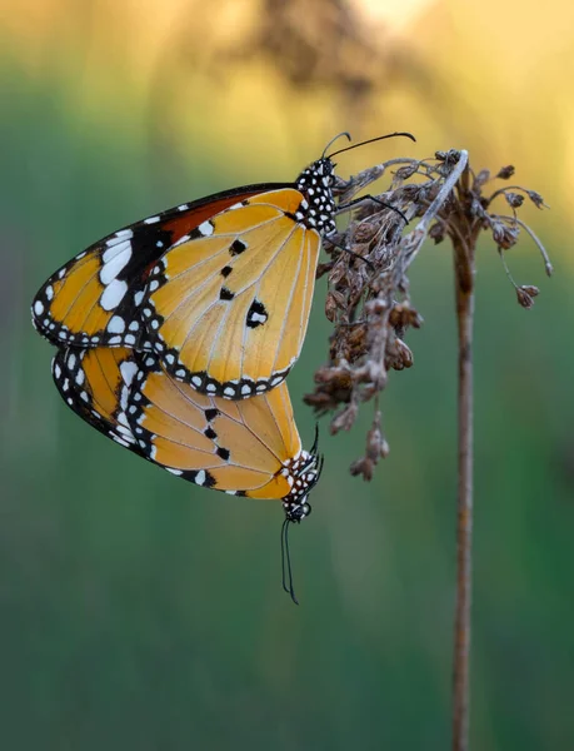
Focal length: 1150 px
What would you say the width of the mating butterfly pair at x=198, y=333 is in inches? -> 1.5 in
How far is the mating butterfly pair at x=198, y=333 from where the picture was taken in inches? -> 6.3 in
